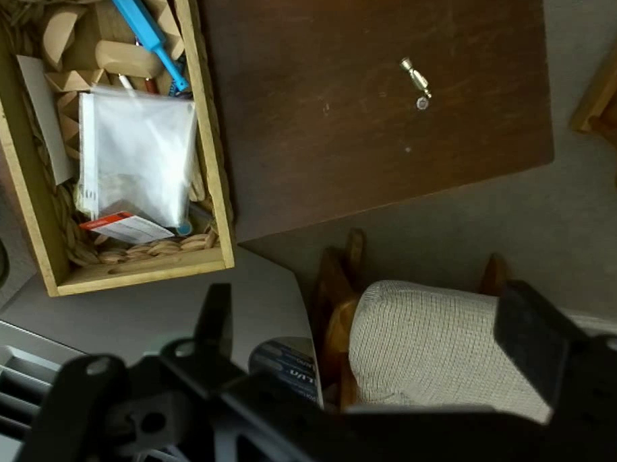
Compare the depth of the spot at pixel <304, 156> and the spot at pixel <43, 406>; which is closer to the camera?
A) the spot at pixel <304, 156> B) the spot at pixel <43, 406>
B

what depth is the spot at pixel <356, 237> at
A) 2.227 m B) 1.194 m
B

What is the distance between the camera and the spot at pixel <433, 112>?
A) 0.596 m B) 0.412 m
A

Less than 0.3 m between the lens and the spot at pixel <427, 21>?
A) Yes B) No
B

